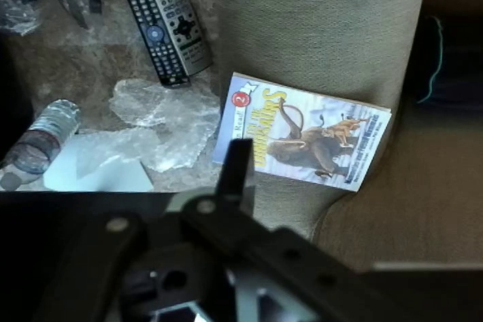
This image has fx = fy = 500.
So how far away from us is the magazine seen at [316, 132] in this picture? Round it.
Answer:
About 74 centimetres from the camera.
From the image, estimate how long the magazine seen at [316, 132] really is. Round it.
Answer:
around 23 centimetres
